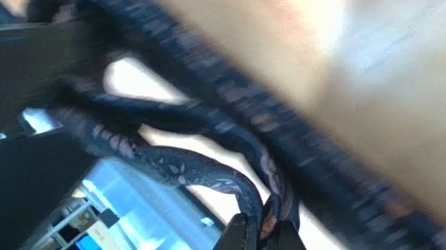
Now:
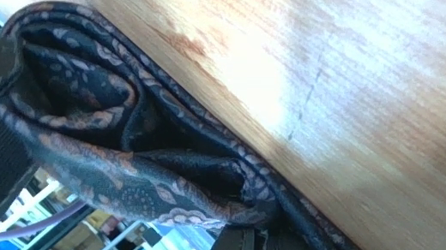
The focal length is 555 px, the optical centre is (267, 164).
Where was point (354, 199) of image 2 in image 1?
[438, 134]
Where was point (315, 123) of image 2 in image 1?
[418, 46]
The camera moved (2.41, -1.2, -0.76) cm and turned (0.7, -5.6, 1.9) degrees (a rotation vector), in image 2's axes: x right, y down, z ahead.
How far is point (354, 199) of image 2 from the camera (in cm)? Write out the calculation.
In image 1: (438, 134)
Lens distortion: small
Corrected for the turn = (438, 134) rotated by (-0.7, 5.6, -1.9) degrees = (498, 133)
Disparity in x = 498 - 354 = 144 px
Pixels from centre = 498 - 267 = 231 px
Depth = (focal length * move right - pixels from centre * move ahead) / disparity = (555 * 2.41 - 231 * (-0.76)) / 144 = (1337.55 - (-175.56)) / 144 = 1513.11 / 144 = 10.5 cm
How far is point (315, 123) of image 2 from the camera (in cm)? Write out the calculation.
In image 1: (418, 46)
Lens distortion: small
Corrected for the turn = (418, 46) rotated by (-0.7, 5.6, -1.9) degrees = (473, 43)
Disparity in x = 473 - 315 = 158 px
Pixels from centre = 473 - 267 = 206 px
Depth = (focal length * move right - pixels from centre * move ahead) / disparity = (555 * 2.41 - 206 * (-0.76)) / 158 = (1337.55 - (-156.56)) / 158 = 1494.11 / 158 = 9.5 cm
